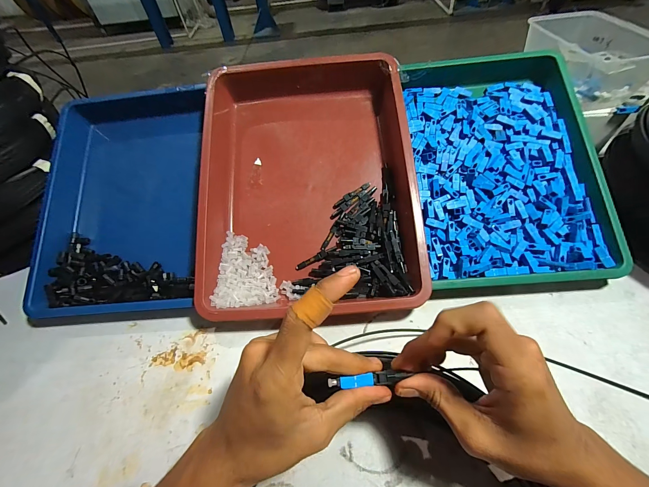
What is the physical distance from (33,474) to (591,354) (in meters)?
0.562

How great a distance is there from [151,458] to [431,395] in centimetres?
26.5

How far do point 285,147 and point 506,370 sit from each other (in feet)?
1.229

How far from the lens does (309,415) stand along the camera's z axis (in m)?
0.179

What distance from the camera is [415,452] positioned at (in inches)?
10.04

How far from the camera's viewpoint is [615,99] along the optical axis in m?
0.393

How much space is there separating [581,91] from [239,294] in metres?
0.534

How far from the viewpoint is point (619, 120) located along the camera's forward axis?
1.316ft

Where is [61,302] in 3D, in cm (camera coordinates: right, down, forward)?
(-33.3, 7.5, 35.5)

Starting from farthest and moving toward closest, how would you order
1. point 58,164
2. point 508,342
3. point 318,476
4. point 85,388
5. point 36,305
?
point 58,164
point 36,305
point 85,388
point 318,476
point 508,342

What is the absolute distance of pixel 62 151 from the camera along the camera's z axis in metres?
0.400

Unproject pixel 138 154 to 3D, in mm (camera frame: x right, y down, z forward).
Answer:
(-289, -138, 434)

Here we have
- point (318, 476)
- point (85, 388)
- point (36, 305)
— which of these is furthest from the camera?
point (36, 305)

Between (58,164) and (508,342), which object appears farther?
(58,164)

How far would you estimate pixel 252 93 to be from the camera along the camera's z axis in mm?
425

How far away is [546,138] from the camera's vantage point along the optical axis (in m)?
0.373

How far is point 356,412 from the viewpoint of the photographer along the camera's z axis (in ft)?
0.642

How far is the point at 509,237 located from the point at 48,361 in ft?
1.895

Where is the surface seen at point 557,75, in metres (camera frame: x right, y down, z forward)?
(0.315, -0.227, 0.379)

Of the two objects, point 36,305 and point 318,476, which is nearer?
point 318,476

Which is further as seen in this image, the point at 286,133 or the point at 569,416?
the point at 286,133

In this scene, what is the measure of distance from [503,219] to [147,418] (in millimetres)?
465

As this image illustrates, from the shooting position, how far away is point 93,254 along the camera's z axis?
0.391 m
